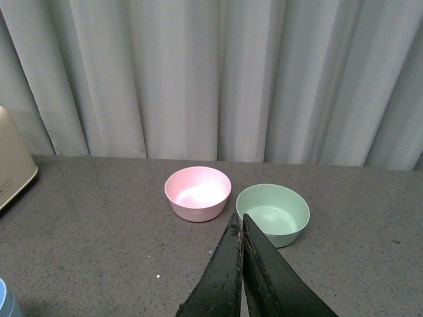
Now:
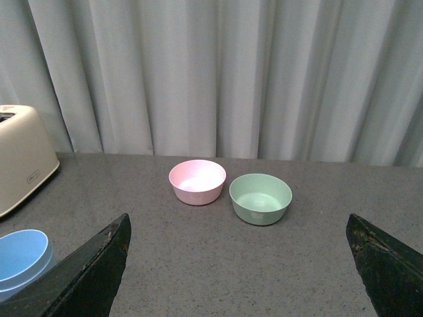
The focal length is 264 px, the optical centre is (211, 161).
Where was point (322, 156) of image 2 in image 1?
[335, 158]
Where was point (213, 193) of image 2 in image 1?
[216, 208]
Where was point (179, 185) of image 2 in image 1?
[176, 200]
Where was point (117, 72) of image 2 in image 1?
[102, 65]
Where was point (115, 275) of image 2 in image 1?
on the gripper
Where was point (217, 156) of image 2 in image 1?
[219, 159]
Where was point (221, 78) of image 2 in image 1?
[223, 71]
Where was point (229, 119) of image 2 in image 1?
[232, 118]
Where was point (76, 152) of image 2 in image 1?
[58, 155]
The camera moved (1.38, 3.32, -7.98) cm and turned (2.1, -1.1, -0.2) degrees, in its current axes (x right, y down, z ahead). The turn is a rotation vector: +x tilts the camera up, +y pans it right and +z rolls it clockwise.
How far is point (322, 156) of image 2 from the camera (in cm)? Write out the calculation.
Match in image 1: (335, 158)
Lens distortion: small
Corrected for the turn = (335, 158) rotated by (-2.1, 1.1, 0.2) degrees = (341, 168)
Parallax in x = 341 - 322 = 19 px
Pixels from centre = 341 - 211 = 130 px
Depth = (focal length * move right - pixels from centre * move ahead) / parallax = (264 * 1.38 - 130 * (-7.98)) / 19 = (364.32 - (-1037.4)) / 19 = 1401.72 / 19 = 73.8 cm
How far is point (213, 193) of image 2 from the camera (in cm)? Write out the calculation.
Match in image 1: (216, 208)
Lens distortion: small
Corrected for the turn = (216, 208) rotated by (-2.1, 1.1, 0.2) degrees = (221, 218)
Parallax in y = 218 - 193 = 25 px
Pixels from centre = 218 - 161 = 57 px
Depth = (focal length * move down - pixels from centre * move ahead) / parallax = (264 * 3.32 - 57 * (-7.98)) / 25 = (876.48 - (-454.86)) / 25 = 1331.34 / 25 = 53.3 cm
